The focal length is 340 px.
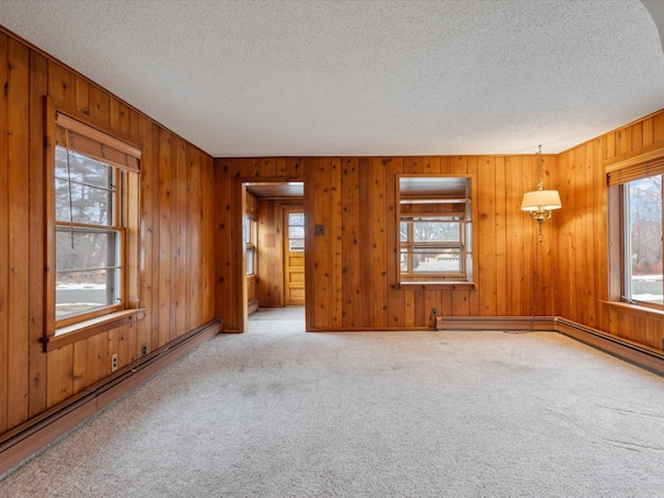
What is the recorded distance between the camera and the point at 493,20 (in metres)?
1.76

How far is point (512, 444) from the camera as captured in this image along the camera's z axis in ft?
6.23

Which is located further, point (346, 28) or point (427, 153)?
point (427, 153)

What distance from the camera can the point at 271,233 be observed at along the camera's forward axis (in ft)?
23.0

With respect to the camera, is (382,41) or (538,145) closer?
(382,41)

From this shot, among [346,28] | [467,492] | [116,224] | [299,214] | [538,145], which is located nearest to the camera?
[467,492]

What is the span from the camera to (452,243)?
6.02 metres

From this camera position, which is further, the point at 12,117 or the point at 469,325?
the point at 469,325

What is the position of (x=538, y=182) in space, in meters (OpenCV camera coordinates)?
(2.69, -0.86, 4.30)

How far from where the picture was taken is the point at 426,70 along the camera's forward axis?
89.2 inches

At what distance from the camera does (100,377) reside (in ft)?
8.51

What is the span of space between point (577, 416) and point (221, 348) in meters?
3.36

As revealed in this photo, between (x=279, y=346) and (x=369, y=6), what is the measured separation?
3323 millimetres

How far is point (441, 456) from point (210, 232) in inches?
148

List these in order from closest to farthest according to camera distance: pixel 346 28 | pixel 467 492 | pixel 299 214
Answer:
1. pixel 467 492
2. pixel 346 28
3. pixel 299 214

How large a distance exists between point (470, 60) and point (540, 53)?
412 millimetres

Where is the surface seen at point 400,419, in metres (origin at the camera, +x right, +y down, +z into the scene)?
(0.45, 1.11, 2.20)

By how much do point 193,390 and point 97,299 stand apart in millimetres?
1036

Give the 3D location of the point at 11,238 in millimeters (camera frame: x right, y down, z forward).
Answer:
(-1753, -58, 1946)

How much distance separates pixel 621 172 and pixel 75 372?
501cm

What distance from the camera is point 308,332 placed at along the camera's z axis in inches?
177

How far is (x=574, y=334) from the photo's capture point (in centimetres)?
397

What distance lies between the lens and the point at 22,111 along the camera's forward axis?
6.63ft
